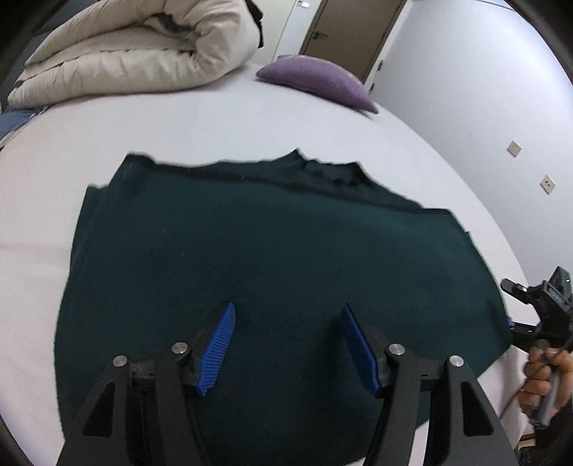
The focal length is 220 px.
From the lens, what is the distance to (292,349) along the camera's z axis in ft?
0.377

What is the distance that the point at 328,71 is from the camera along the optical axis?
0.538 metres

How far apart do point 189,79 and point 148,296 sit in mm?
463

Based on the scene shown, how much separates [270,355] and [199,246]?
0.277 feet

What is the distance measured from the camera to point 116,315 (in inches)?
3.76

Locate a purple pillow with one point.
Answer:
(315, 82)

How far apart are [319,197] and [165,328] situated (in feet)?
0.590

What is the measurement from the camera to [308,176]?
0.243m

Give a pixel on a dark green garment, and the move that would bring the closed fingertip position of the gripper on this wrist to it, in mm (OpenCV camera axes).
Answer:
[272,251], offset (-10, -32, 24)

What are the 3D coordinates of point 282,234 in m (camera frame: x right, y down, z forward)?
(-0.003, -0.010, 0.167)

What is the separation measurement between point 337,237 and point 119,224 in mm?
178

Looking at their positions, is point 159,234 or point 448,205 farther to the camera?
point 448,205

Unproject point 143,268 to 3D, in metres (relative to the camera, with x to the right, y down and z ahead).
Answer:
(-0.092, 0.014, 0.119)

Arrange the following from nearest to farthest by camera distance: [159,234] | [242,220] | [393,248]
1. [159,234]
2. [242,220]
3. [393,248]

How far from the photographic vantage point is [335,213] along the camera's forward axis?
20.4 centimetres

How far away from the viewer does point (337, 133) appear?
39.9cm

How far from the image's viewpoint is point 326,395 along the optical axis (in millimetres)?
100

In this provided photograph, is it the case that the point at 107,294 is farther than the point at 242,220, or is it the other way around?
the point at 242,220

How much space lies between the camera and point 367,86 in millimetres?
1986

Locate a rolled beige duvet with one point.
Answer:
[136, 54]
